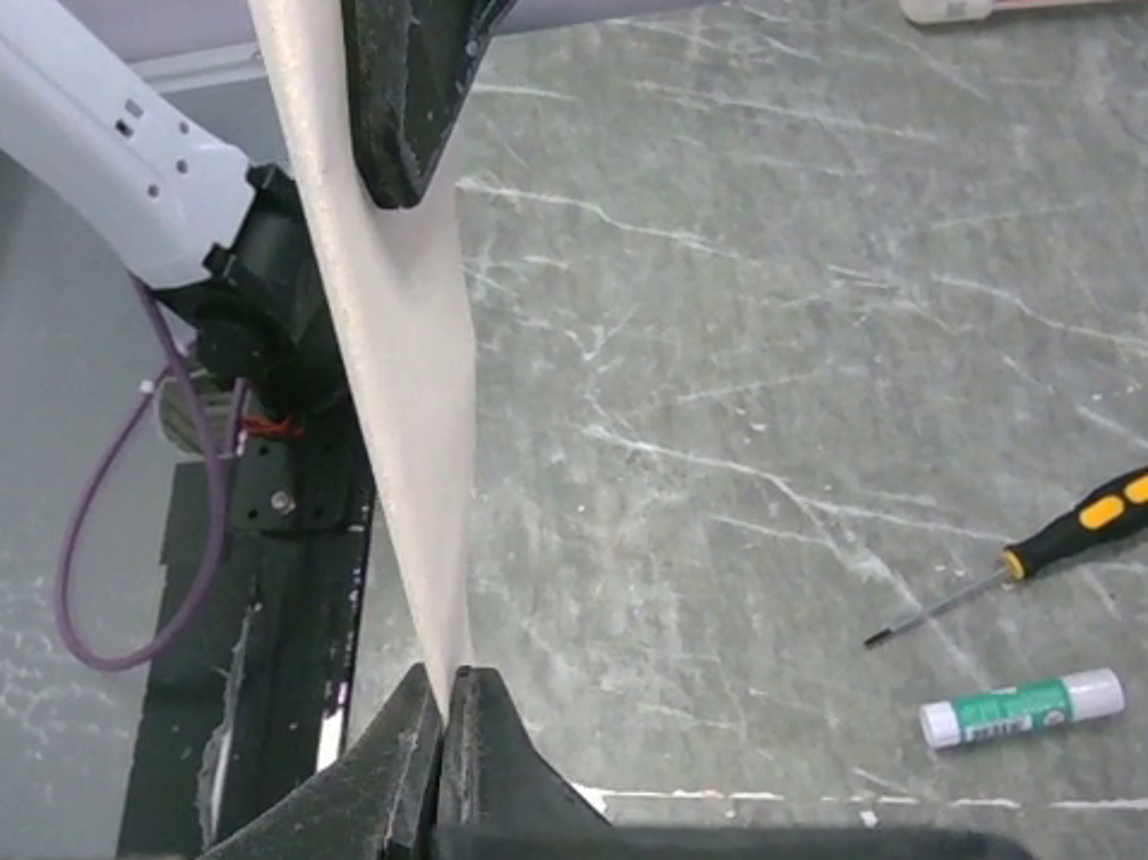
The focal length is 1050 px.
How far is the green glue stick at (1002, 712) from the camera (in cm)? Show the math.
Actual span ≈ 8.4 cm
Opposite edges: (924, 728), (1122, 688)
Span in the image = sqrt((1122 - 924)^2 + (728 - 688)^2) = 202 px
Distance = focal length * actual span / span in the image = 1050 * 8.4 / 202 = 43.7 cm
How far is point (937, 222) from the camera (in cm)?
57.0
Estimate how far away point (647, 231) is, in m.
0.614
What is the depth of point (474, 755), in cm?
10.6
